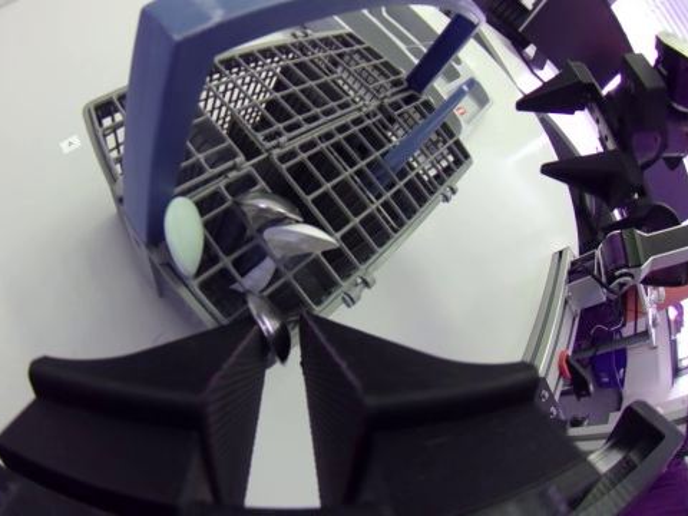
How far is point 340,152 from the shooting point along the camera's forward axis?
176 mm

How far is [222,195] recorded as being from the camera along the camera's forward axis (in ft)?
0.409

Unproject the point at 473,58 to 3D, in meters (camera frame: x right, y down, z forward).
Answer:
(0.364, -0.501, 0.684)

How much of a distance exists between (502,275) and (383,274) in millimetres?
207

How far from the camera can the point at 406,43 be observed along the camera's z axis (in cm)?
48.9

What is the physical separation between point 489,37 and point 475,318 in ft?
3.595

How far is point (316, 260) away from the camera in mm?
141

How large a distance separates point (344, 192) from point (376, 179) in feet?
0.068

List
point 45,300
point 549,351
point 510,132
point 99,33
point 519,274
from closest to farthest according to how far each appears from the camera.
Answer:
point 45,300, point 99,33, point 549,351, point 519,274, point 510,132

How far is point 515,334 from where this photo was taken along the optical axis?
39.1 cm

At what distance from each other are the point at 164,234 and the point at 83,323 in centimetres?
14.1

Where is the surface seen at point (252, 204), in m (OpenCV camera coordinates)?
(-0.037, -0.022, 0.128)

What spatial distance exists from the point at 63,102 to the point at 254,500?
39.4cm

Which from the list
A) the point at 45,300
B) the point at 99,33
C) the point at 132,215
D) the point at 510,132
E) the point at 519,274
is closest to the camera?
the point at 132,215

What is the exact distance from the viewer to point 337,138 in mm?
169

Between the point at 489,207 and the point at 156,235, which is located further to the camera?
the point at 489,207

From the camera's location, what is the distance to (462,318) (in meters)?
0.345

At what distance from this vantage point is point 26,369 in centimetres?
13.6

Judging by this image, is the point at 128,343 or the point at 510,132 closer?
the point at 128,343

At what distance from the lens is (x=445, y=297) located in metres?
0.340

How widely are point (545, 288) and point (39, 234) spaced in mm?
643

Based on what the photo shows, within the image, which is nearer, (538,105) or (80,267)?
(80,267)

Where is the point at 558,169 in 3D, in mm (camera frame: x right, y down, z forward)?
(175, -64, 212)
